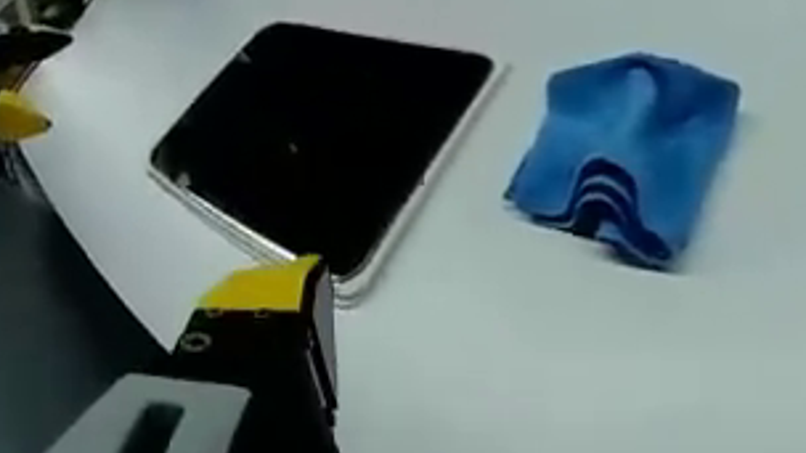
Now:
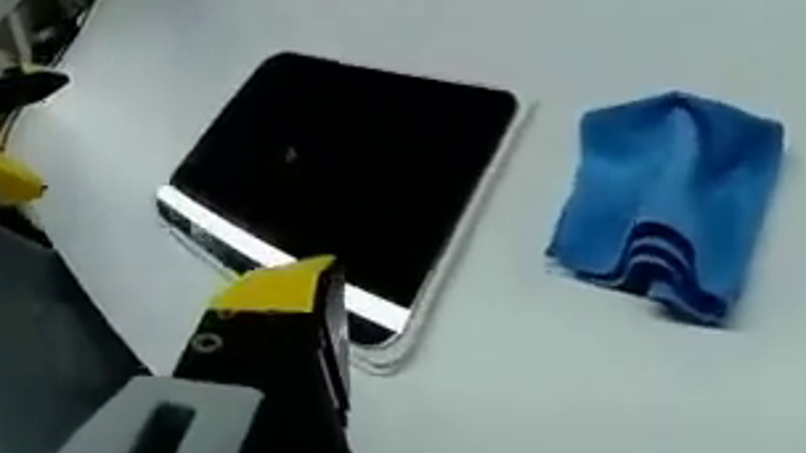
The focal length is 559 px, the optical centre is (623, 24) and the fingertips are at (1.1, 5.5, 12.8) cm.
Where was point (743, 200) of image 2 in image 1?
[695, 149]
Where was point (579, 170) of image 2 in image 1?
[542, 124]
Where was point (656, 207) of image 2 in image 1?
[607, 151]
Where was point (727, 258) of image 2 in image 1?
[676, 201]
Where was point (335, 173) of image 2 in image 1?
[318, 129]
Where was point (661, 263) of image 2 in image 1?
[607, 201]
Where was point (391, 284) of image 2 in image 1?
[359, 225]
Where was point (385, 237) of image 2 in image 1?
[358, 184]
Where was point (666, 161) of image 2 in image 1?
[622, 114]
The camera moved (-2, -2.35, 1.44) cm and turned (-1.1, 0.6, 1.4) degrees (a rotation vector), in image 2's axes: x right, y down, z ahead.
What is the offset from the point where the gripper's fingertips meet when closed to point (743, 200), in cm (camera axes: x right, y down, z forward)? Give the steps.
In image 1: (695, 149)
Lens distortion: too large to triangulate
Estimated depth ~ 22.7 cm
Right of the camera ~ 5.1 cm
Down from the camera ~ 7.5 cm
From the fingertips = (right, down, depth) - fingertips = (5.1, 7.5, 22.7) - (1.1, 5.5, 12.8) = (4.0, 2.0, 9.9) cm
Between the fingers? no
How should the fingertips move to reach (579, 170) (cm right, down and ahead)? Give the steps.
In image 1: (542, 124)
Lens distortion: small
Corrected for the turn = (542, 124) rotated by (1.1, -0.6, -1.4) degrees = (539, 115)
Disparity in y = 115 - 170 = -55 px
Pixels from centre = 115 - 24 = 91 px
Depth = (focal length * move down - pixels from centre * move ahead) / disparity = (559 * (-2.35) - 91 * 1.44) / (-55) = (-1313.65 - 131.04) / (-55) = -1444.69 / (-55) = 26.3 cm
Right of the camera ~ -2.1 cm
Down from the camera ~ 7.0 cm
From the fingertips = (right, down, depth) - fingertips = (-2.1, 7.0, 26.3) - (1.1, 5.5, 12.8) = (-3.2, 1.5, 13.5) cm
Between the fingers? no
